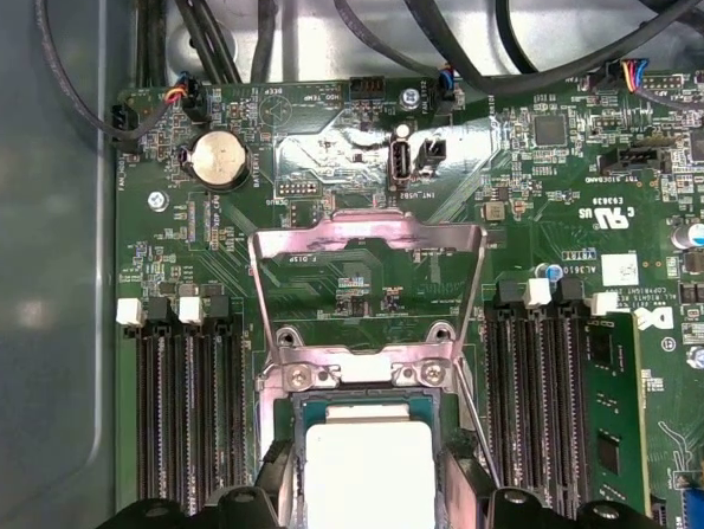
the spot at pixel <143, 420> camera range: 0.165m
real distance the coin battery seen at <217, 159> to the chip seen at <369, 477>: 0.124m
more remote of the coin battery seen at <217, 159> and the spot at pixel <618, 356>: the coin battery seen at <217, 159>
